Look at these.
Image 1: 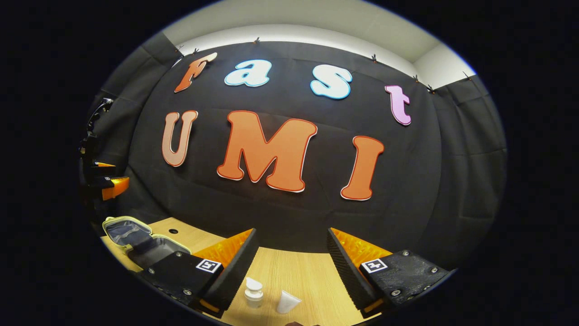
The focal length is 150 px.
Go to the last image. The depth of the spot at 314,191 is 55.2 cm.
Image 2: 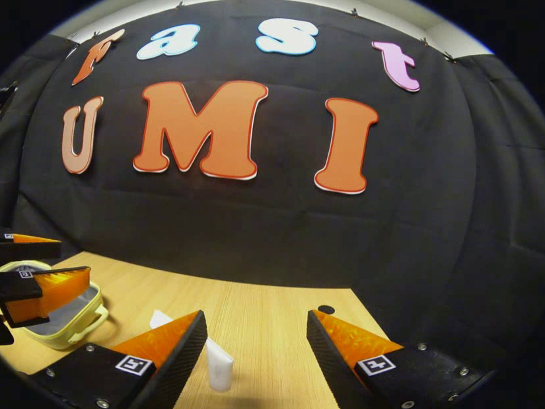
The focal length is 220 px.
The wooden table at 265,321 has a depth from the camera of 45.1 cm.
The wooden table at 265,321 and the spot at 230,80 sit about 72.8 cm from each other.
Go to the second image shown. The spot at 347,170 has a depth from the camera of 56.2 cm.
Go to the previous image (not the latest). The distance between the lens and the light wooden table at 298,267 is 48.0 cm.
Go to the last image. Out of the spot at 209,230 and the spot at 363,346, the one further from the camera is the spot at 209,230.
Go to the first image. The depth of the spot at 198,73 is 53.9 cm.
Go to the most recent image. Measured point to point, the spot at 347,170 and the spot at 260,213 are 27.8 cm apart.
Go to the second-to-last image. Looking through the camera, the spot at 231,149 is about 53.6 cm away.
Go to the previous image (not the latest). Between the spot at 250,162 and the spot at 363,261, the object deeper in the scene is the spot at 250,162.
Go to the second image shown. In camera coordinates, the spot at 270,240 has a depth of 59.4 cm.
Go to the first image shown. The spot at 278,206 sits 55.6 cm from the camera.
